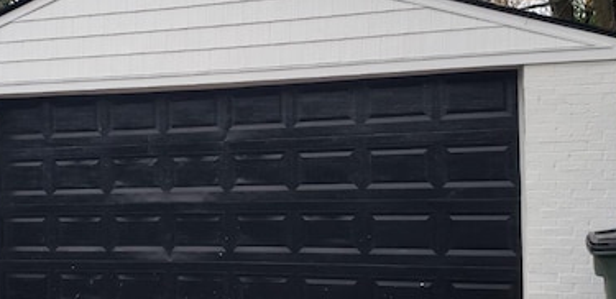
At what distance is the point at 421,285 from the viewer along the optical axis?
19.9ft

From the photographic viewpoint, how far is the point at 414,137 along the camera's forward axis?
6033mm

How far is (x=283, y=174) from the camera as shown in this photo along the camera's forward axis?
20.7 feet

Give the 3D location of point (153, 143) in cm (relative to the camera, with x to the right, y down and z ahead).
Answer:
(-139, -5, 655)

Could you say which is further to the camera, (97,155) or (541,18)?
(97,155)

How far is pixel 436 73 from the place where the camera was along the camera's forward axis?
5.95m

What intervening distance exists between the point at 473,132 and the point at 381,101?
767 mm

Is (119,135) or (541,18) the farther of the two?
(119,135)

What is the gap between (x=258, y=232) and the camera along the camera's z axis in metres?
6.35

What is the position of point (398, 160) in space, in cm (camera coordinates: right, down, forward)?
(73, 9, 607)

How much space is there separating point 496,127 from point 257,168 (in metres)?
1.99

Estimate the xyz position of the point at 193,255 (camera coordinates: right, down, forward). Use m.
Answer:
(-1.02, 0.94, 6.46)

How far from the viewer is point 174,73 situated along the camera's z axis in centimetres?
626

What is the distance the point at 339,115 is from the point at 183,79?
1365mm

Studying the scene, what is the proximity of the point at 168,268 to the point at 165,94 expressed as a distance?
1.57 meters

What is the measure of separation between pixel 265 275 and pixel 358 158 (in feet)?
4.26

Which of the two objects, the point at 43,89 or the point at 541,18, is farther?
the point at 43,89

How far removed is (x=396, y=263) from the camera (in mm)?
6082

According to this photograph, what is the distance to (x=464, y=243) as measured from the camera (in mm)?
5975

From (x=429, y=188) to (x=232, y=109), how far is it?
1.81m

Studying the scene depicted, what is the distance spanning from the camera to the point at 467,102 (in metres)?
5.96
